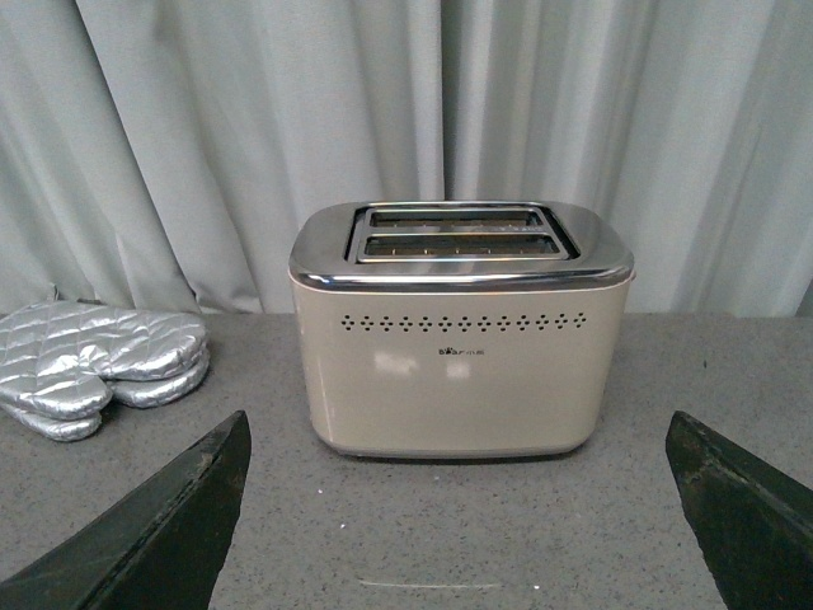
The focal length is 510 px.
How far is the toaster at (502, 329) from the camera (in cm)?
36.6
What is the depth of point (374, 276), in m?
0.332
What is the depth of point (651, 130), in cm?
56.0
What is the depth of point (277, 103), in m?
0.507
